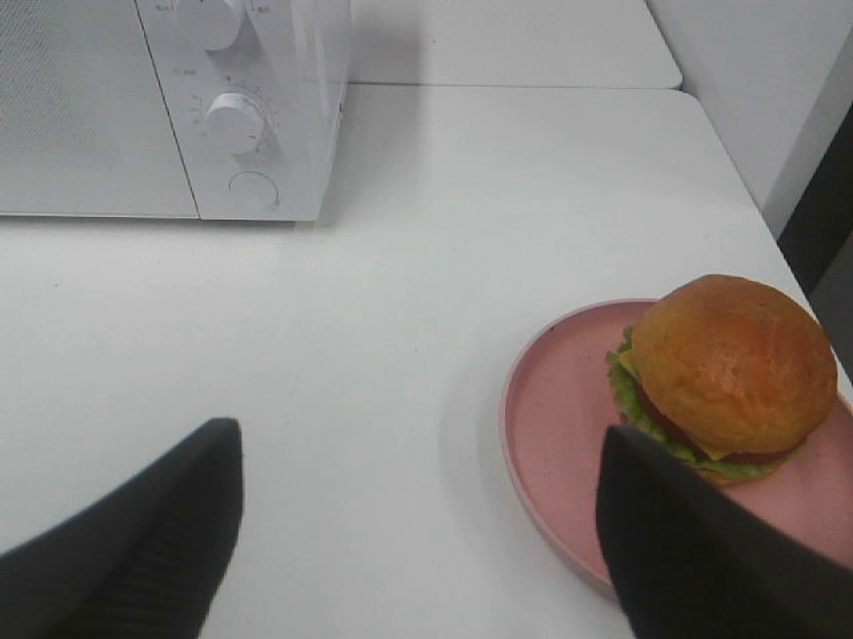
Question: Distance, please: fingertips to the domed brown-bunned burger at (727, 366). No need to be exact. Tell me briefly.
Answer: From the end effector fingertips to the domed brown-bunned burger at (727, 366) it is 24 centimetres.

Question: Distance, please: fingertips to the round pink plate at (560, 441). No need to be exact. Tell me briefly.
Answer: From the end effector fingertips to the round pink plate at (560, 441) it is 28 centimetres.

